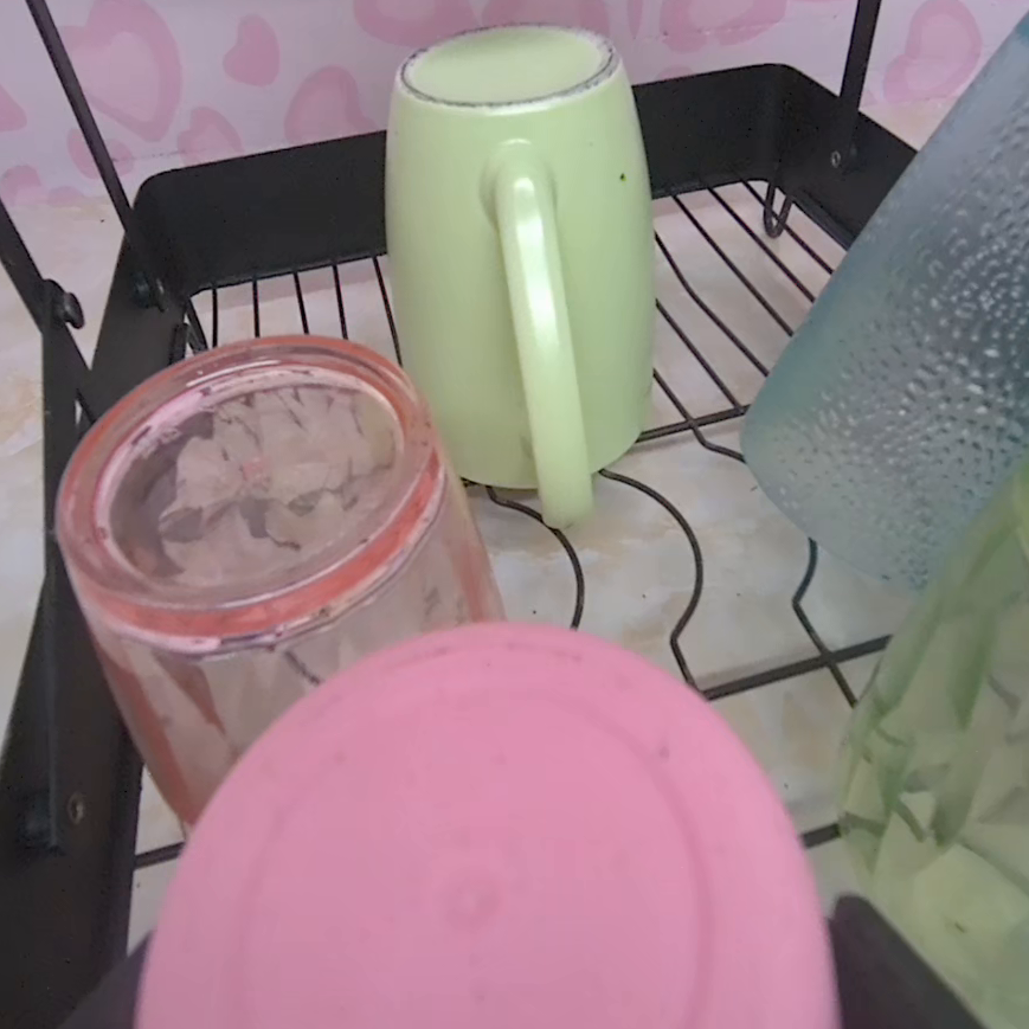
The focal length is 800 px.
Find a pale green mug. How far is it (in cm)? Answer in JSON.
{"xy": [518, 171], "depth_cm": 18.5}
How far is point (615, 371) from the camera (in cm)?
22.7
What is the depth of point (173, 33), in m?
0.462
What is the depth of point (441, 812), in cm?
7.2
